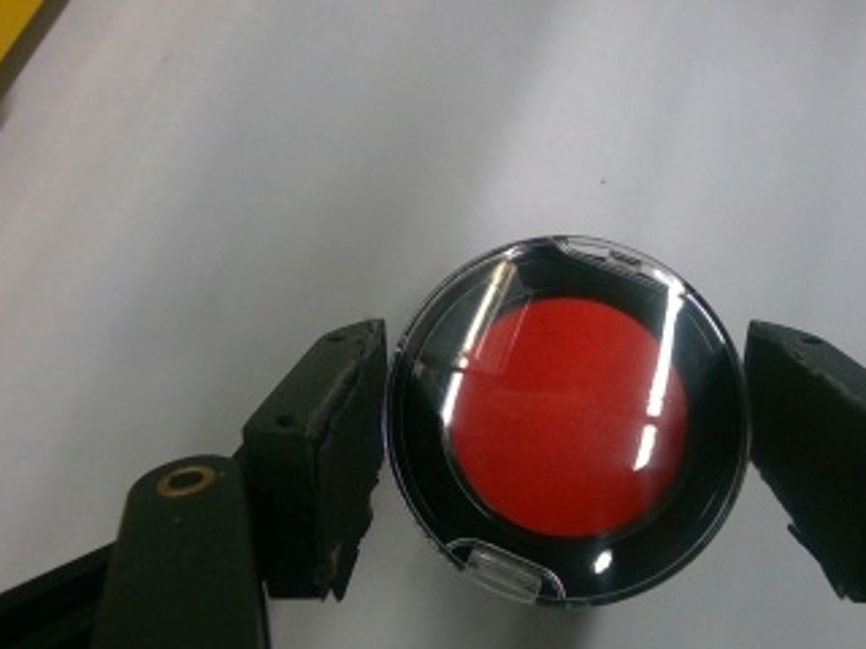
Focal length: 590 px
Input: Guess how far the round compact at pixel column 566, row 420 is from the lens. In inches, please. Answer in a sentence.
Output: Looking through the camera, the round compact at pixel column 566, row 420 is about 3.4 inches away.
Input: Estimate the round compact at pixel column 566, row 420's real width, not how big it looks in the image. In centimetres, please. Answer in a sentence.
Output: From the image, the width of the round compact at pixel column 566, row 420 is estimated at 5.2 centimetres.
